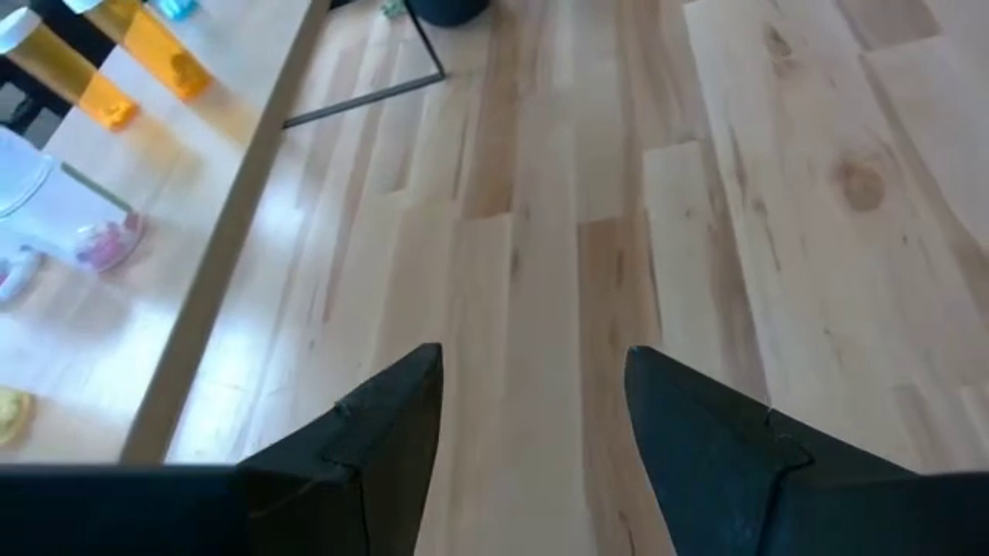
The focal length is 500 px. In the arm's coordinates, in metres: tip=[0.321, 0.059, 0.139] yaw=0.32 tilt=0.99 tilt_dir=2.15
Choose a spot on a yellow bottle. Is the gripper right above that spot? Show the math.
Yellow bottle: pixel (33, 45)
Where the gripper would land: (646, 498)
Offset right in the picture ≈ -0.245 m
Offset up in the picture ≈ 0.198 m
Picture right, in the arm's axes = (cos(yaw), sin(yaw)) = (cos(0.32), sin(0.32)) = (0.949, 0.315)
Picture up, in the arm's axes = (-sin(yaw), cos(yaw)) = (-0.315, 0.949)
Move = offset right × picture right + offset up × picture up = -0.245 × (0.949, 0.315) + 0.198 × (-0.315, 0.949) = (-0.295, 0.111) m
New position = tip + move = (0.321, 0.059) + (-0.295, 0.111) = (0.026, 0.170) m
Length of the move = √((-0.295)² + 0.111²) = 0.315 m
Lined up (within 0.02 m)? 0.315 ≥ 0.02, so no
